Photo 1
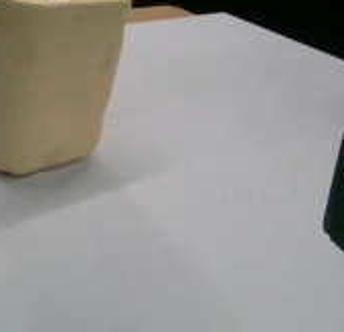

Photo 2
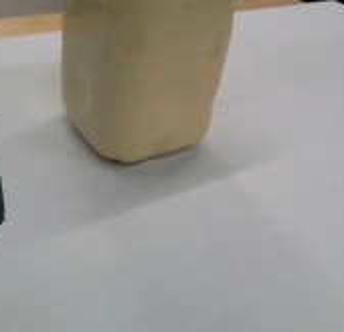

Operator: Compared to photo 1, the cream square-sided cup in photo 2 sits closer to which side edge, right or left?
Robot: right
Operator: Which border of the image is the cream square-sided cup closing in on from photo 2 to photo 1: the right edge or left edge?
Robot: left edge
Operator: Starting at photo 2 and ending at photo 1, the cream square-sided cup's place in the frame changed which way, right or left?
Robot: left
